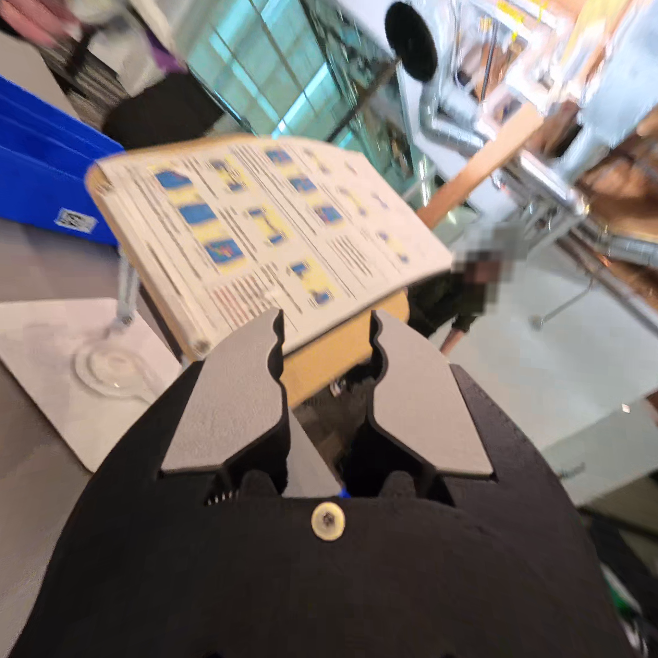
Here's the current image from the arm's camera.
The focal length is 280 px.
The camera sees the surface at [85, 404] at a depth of 11.5 in.
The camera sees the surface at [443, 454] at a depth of 2.6 in.
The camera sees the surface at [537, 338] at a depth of 149.5 in.
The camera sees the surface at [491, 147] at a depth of 91.0 in.
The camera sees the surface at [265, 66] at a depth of 189.1 in.
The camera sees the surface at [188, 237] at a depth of 11.1 in.
